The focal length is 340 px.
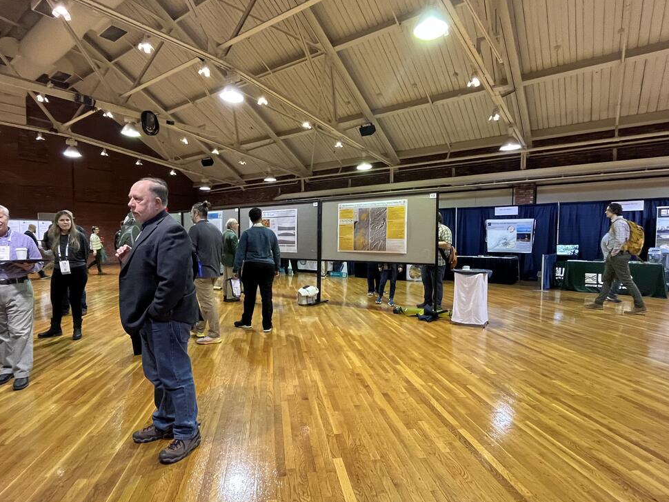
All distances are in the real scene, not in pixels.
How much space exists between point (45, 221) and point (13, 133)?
3137 millimetres

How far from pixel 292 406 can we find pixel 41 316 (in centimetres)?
493

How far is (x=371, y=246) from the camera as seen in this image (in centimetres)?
596

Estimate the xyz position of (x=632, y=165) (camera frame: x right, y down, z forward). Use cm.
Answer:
(742, -210, 895)

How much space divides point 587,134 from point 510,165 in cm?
187

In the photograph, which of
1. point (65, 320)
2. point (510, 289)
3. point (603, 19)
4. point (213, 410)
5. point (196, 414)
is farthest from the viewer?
point (510, 289)

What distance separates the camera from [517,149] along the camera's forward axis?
32.2 ft

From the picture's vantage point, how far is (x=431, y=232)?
17.6ft

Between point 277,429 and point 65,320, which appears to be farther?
point 65,320

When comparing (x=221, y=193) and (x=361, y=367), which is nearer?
(x=361, y=367)

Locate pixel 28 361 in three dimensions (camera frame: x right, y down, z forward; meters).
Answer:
(-2.63, 0.95, 2.71)

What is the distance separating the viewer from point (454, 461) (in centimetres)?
190

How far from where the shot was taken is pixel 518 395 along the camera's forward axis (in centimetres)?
280

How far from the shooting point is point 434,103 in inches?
359

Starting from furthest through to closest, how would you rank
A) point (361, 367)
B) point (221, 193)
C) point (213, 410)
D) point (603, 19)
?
1. point (221, 193)
2. point (603, 19)
3. point (361, 367)
4. point (213, 410)

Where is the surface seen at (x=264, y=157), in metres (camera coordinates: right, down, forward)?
(-2.93, -3.78, 13.75)

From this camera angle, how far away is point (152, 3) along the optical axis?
24.9 feet

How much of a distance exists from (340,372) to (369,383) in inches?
13.3

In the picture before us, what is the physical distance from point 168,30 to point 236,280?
599 cm

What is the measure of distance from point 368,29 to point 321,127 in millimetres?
3401

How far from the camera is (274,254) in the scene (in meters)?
4.37

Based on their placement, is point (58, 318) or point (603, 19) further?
point (603, 19)

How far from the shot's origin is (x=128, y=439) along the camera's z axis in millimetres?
1997
